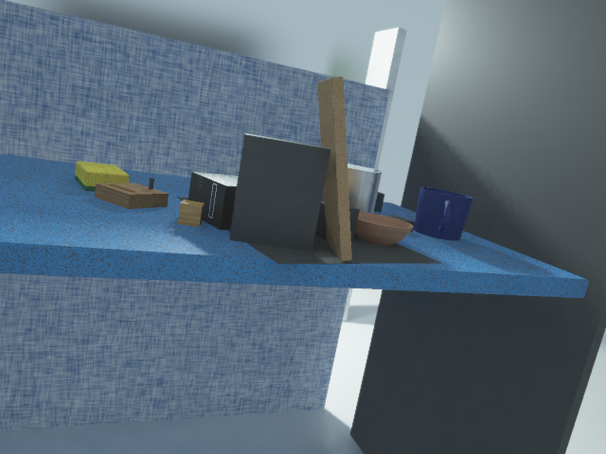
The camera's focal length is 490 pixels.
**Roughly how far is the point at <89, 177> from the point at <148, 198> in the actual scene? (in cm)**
10.8

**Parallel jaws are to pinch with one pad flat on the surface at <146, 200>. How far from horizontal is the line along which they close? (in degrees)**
0

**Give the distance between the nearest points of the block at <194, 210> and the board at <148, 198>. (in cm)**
6.5

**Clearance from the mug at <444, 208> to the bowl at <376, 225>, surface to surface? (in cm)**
8.8

